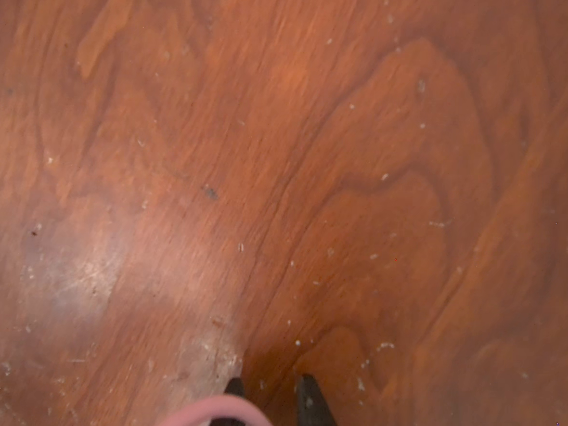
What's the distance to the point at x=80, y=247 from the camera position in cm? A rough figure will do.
10 cm
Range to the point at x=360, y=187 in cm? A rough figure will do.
9 cm
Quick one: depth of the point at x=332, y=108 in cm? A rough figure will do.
9 cm
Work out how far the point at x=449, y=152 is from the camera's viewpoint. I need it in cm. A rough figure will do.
9 cm
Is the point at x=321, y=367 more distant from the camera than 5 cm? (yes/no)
Yes
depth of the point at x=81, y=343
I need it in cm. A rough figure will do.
10 cm
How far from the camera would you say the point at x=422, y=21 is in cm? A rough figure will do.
8 cm
